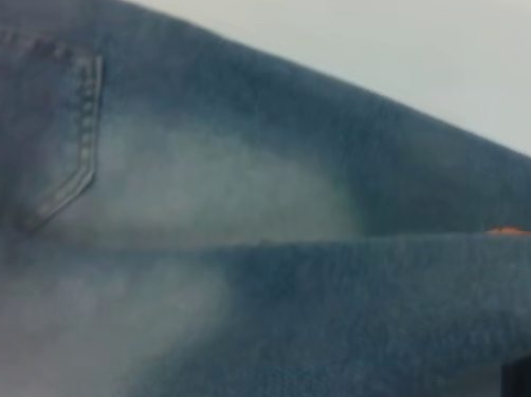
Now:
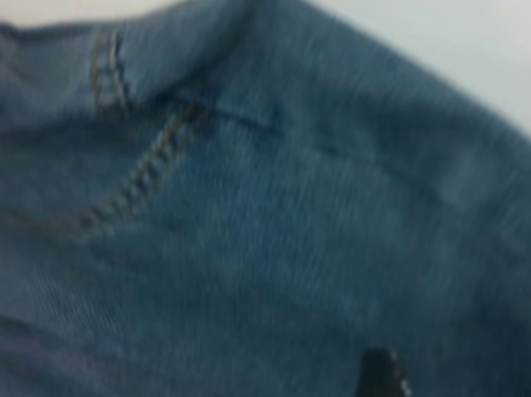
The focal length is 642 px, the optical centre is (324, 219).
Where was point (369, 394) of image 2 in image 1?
on the gripper
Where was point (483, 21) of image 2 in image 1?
out of view
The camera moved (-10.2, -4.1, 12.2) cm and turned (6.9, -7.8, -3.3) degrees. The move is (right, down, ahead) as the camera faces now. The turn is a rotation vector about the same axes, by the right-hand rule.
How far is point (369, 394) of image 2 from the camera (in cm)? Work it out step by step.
Match in image 1: it moves with the camera, so can't triangulate
Depth by eye: about 10.4 cm
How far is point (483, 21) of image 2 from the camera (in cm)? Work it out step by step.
Match in image 1: out of view, so can't triangulate
Depth by eye: about 28.8 cm
